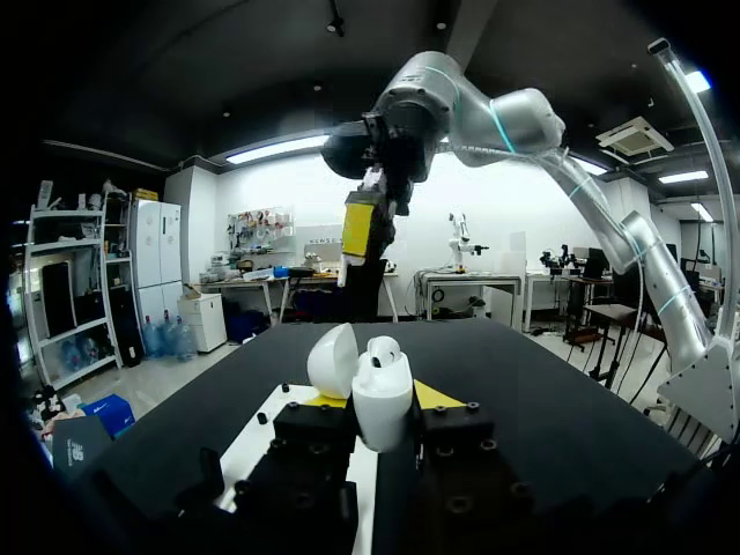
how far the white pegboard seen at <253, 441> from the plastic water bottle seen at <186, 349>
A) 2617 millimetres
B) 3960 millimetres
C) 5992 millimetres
A
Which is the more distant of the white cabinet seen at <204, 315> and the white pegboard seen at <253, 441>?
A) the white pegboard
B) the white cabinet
B
